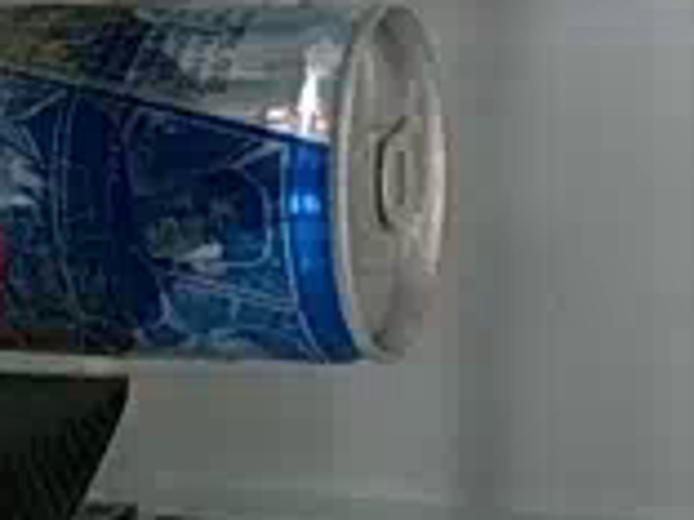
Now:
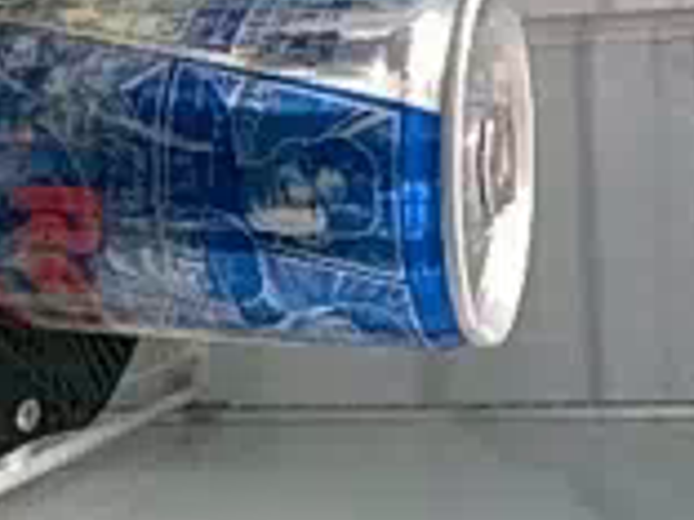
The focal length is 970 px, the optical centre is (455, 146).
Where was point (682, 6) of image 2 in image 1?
out of view
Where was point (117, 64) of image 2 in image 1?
moved
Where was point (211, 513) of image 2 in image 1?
out of view
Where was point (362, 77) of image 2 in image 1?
moved
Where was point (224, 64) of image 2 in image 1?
moved
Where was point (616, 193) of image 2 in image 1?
out of view
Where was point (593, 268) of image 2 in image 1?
out of view
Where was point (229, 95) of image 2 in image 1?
moved
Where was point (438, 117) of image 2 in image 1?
moved
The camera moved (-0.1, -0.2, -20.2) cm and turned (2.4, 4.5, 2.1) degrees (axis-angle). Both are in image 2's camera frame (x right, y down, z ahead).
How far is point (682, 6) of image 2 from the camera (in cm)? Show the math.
Match in image 1: out of view, so can't triangulate
Estimated depth ≈ 47.1 cm
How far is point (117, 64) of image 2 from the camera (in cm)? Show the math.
Match in image 1: it moved, so can't triangulate
Estimated depth ≈ 13.4 cm
